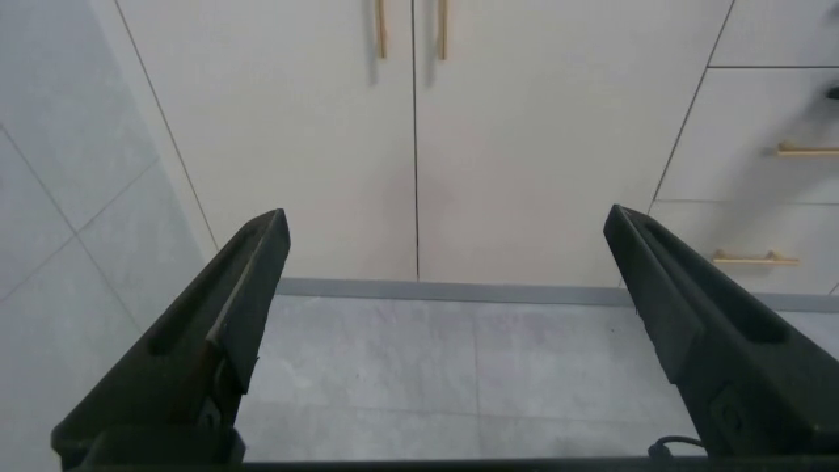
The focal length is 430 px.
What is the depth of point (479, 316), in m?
1.002
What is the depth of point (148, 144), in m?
0.706
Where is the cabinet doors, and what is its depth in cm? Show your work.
Location: (551, 131)
Edges: (418, 143), (673, 143)
Size in pixels = 673 - 418 = 255 px
Physical size: about 42.2 cm
Depth = focal length * physical size / size in pixels = 430 * 42.2 / 255 = 71.2 cm
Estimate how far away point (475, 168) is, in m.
0.746
